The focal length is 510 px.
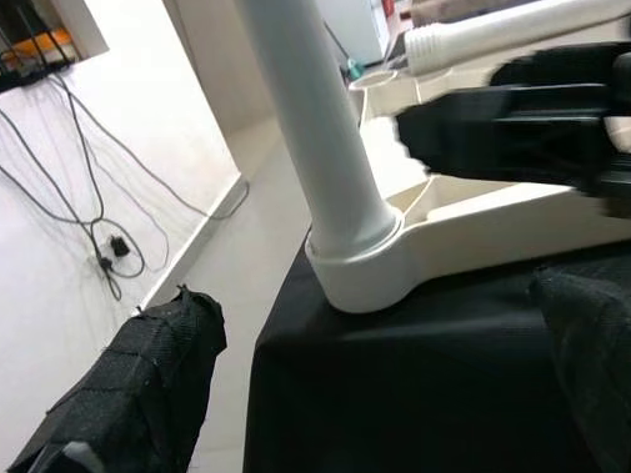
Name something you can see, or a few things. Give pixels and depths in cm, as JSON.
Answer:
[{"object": "socket", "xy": [361, 267], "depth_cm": 21.7}]

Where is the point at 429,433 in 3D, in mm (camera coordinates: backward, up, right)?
(-212, -84, 48)

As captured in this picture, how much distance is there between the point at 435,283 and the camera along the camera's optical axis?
9.03 inches

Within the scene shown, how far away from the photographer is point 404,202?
0.858ft

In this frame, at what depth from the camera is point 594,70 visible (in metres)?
0.13

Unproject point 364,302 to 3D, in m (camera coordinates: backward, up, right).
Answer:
(-0.223, -0.029, 0.022)

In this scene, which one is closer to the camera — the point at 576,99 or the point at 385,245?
the point at 576,99

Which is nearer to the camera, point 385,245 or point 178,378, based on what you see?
point 178,378

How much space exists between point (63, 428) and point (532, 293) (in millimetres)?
90

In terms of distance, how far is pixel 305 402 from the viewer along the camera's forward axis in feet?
0.76

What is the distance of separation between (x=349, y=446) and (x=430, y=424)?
40 millimetres

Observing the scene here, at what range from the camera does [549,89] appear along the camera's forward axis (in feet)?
0.43

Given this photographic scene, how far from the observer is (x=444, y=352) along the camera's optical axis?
205 millimetres

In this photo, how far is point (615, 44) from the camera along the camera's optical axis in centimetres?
12.2

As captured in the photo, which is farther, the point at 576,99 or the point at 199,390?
the point at 576,99

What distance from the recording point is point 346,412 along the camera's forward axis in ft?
0.73

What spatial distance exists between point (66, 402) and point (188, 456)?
0.080 feet

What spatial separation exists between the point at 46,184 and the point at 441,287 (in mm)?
1354
